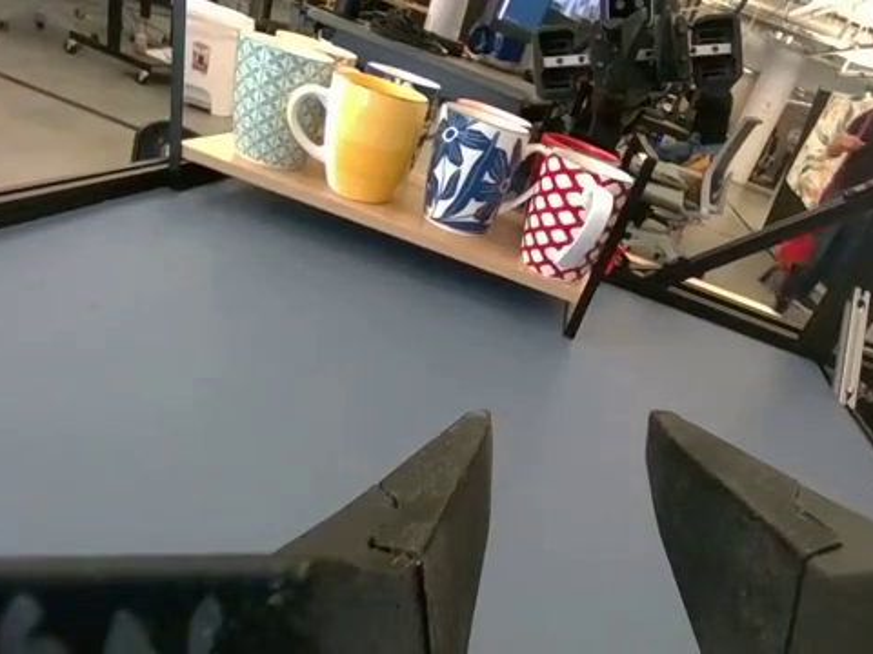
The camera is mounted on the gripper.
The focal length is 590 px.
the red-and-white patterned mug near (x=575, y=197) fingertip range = 415 mm
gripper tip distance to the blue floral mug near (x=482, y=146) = 450 mm
